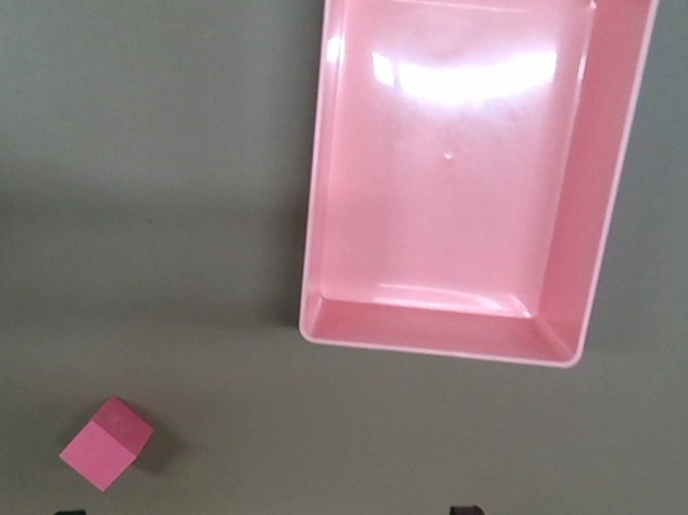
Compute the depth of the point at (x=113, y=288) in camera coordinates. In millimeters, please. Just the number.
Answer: 624
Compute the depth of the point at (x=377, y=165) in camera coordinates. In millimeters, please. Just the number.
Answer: 593
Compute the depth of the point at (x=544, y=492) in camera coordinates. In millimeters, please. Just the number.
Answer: 666
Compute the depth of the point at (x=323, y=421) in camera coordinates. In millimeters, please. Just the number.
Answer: 653
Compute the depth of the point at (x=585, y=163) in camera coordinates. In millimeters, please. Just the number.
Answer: 550
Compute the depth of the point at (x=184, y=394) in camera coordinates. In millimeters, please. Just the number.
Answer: 650
